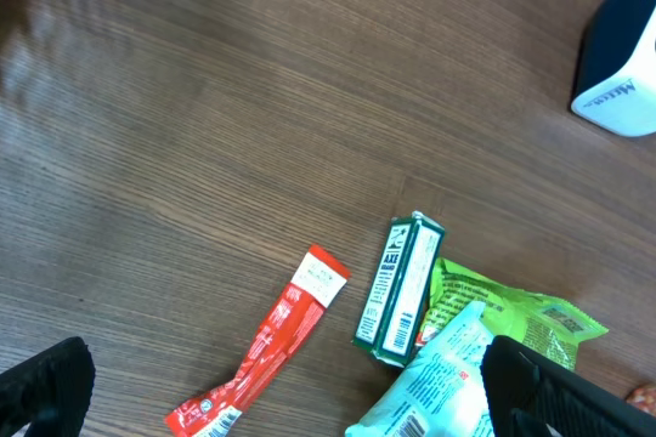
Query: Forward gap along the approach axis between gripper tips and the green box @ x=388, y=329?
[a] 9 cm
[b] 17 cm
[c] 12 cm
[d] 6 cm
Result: c
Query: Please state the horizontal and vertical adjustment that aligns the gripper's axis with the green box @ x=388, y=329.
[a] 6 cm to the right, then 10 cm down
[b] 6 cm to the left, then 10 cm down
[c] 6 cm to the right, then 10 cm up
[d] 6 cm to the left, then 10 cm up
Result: a
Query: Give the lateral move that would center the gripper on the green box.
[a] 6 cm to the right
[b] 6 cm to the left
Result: a
